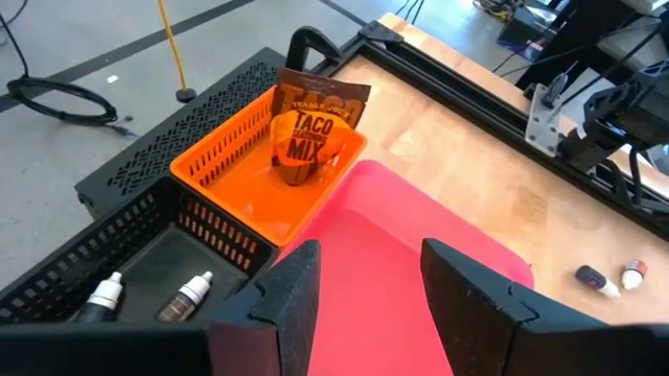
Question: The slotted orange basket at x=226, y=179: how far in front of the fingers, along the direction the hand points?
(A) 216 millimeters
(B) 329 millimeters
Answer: A

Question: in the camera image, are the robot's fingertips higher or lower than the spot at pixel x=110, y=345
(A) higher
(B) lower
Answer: A

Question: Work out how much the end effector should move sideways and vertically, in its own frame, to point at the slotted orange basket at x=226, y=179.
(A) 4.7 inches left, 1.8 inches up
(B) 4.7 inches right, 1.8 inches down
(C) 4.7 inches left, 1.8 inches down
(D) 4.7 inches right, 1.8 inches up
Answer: C

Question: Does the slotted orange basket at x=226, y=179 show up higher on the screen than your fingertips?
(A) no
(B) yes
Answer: B

